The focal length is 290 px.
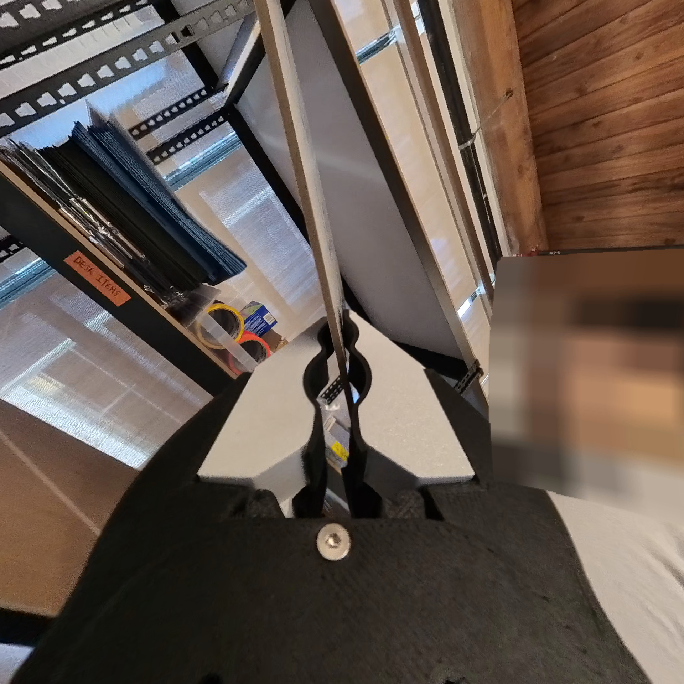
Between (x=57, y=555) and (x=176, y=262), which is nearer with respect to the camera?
(x=176, y=262)

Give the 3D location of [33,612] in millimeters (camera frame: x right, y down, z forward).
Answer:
(-544, 477, 506)

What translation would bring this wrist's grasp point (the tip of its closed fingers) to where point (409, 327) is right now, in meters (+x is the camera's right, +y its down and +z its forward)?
(0.317, -0.053, 1.185)

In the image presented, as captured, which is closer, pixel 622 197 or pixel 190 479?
pixel 190 479

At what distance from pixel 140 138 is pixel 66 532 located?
1113 millimetres

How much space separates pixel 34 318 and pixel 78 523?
2.021 ft

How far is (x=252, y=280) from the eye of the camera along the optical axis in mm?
1209

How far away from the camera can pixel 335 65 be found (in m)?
0.645

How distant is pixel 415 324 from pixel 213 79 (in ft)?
3.786

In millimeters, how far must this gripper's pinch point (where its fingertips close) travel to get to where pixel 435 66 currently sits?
1926

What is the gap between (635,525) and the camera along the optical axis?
0.359 meters

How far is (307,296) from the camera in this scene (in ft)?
4.474

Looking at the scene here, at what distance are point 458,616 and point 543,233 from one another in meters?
2.813

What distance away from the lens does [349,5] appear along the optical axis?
1199 millimetres

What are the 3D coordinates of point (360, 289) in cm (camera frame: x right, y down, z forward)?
(8.9, -25.5, 139.0)

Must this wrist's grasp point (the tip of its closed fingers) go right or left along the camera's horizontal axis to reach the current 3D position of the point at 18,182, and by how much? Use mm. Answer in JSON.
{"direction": "left", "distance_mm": 455}

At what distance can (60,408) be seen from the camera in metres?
0.945

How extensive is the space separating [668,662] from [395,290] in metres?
1.045

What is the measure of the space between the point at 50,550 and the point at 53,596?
10.4cm

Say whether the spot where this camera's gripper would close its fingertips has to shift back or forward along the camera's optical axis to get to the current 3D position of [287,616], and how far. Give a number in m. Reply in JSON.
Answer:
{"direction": "back", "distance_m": 0.111}

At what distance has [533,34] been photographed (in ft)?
5.109

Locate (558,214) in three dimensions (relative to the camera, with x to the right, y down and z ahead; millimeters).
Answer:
(1584, -931, 2097)

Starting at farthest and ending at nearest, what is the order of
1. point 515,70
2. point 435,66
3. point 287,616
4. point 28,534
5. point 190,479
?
point 515,70 → point 435,66 → point 28,534 → point 190,479 → point 287,616

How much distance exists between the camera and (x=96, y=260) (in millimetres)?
463

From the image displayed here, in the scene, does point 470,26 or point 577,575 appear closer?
point 577,575

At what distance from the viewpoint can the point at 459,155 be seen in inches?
64.90

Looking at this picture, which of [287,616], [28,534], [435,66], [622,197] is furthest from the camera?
[622,197]
